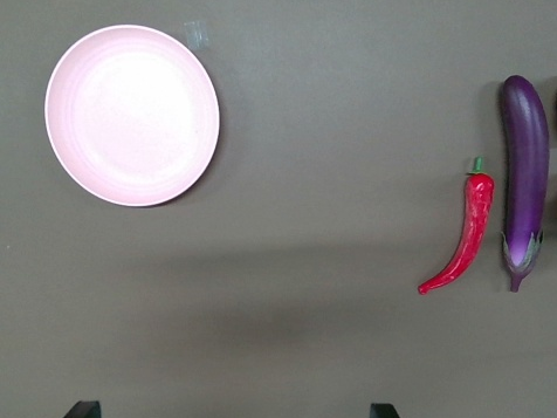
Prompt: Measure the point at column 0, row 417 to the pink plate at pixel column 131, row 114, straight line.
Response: 17.9 inches.

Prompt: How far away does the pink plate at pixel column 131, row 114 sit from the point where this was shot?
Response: 20.8 inches.

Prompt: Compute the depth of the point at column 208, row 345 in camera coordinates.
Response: 22.7 inches.

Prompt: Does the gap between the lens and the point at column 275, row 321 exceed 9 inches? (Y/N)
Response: Y.

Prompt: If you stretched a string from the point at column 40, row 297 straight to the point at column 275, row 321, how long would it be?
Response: 12.0 inches.

